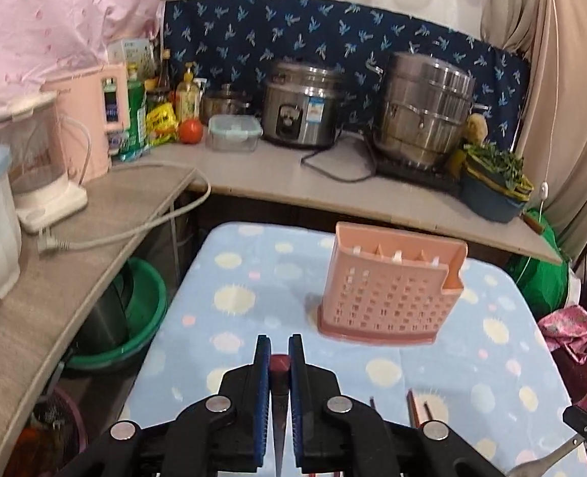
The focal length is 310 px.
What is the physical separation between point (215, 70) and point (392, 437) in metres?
1.29

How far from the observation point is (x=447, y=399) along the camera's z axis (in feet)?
1.11

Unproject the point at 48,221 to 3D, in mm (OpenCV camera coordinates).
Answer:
(-414, -39, 408)

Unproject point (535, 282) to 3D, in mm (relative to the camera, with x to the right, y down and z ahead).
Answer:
(830, 129, 821)

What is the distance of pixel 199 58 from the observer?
1.05 m

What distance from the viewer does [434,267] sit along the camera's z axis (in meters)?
0.34

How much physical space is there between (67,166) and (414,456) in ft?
2.34

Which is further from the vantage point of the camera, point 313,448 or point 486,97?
point 486,97

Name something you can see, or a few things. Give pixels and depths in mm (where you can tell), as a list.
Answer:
- blue spotted tablecloth [227,288]: 471 mm
- perforated utensil holder [389,288]: 359 mm
- metal spoon [537,465]

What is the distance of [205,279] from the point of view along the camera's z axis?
1.573 feet

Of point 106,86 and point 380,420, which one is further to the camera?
point 106,86

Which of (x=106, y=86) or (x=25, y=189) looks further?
(x=106, y=86)

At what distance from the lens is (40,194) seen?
41.3cm

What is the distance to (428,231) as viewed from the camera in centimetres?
70.1

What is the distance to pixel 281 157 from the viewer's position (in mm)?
852

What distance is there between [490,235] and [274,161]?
0.61 m

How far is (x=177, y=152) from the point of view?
0.82m

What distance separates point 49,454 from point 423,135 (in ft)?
3.64
